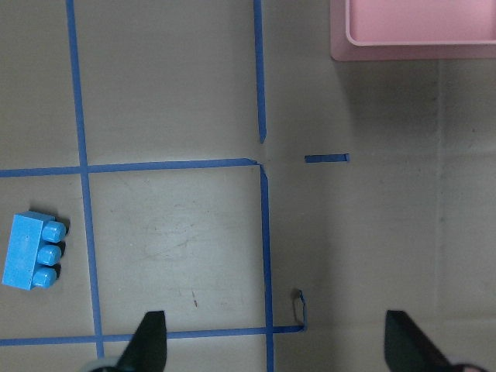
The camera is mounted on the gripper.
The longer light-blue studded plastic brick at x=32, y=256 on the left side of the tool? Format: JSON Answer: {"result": true}
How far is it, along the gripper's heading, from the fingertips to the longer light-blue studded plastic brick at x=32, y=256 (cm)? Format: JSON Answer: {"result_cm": 29.9}
